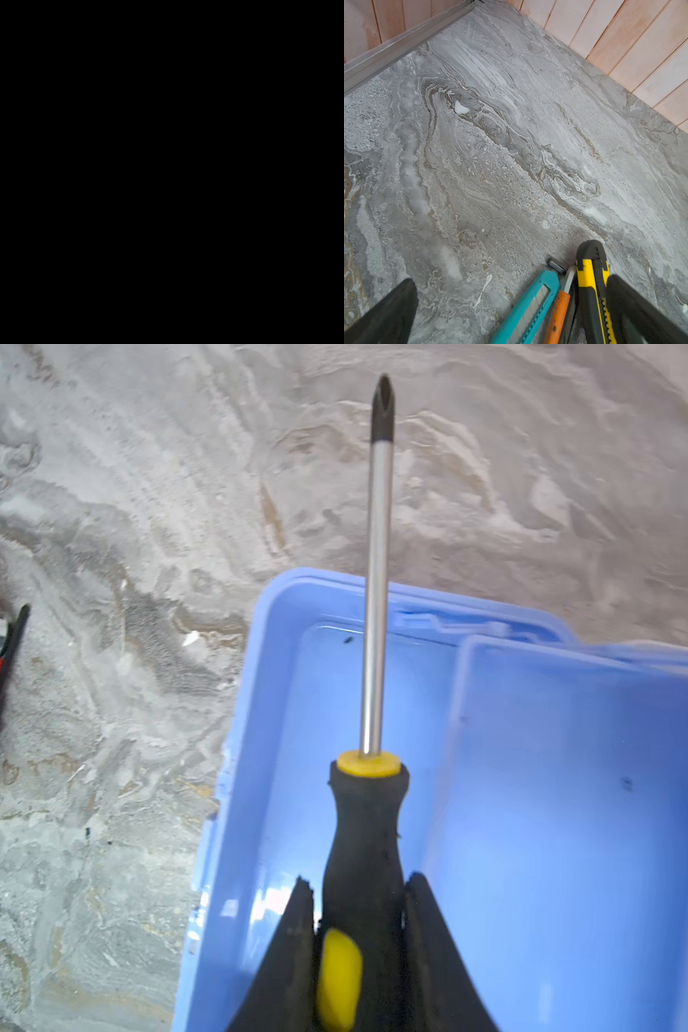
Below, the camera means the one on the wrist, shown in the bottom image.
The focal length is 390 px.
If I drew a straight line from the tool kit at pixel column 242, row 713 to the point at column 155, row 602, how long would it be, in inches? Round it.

Looks like 5 inches.

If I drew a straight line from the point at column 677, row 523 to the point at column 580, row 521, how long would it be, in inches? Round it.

Looks like 2 inches.

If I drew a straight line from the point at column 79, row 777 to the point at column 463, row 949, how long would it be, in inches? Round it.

Looks like 10 inches.

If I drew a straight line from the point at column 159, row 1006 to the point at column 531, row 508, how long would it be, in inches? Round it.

Looks like 15 inches.

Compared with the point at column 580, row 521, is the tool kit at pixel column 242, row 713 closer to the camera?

yes

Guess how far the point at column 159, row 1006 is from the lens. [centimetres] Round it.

Somewhere near 26 centimetres.

